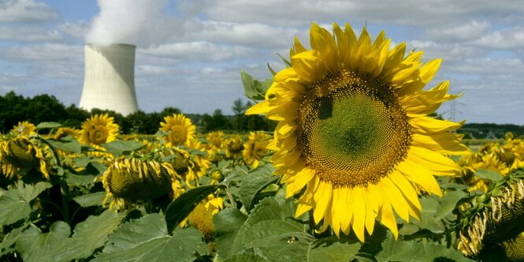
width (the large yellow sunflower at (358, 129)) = 29.7 cm
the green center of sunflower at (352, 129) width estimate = 14.5 cm
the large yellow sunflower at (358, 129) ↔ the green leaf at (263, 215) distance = 16.8 cm
